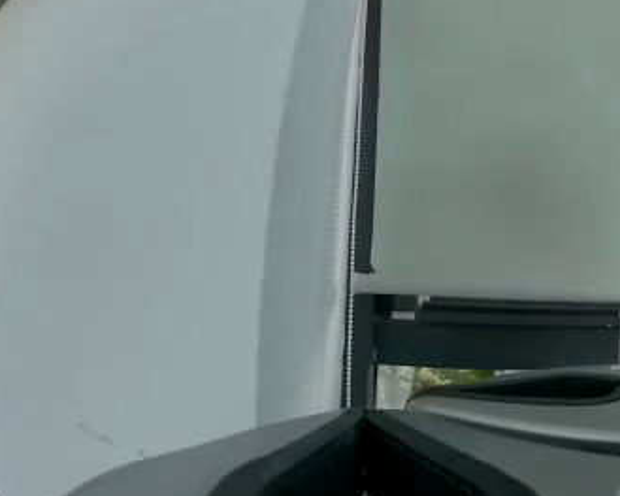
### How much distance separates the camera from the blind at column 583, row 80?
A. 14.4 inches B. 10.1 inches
B

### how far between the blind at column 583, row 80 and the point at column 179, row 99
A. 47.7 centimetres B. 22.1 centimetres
A

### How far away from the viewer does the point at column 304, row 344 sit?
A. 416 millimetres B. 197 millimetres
B

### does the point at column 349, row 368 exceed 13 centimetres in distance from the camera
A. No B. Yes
B

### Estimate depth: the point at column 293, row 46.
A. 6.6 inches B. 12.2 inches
A

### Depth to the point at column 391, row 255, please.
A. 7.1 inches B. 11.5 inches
B

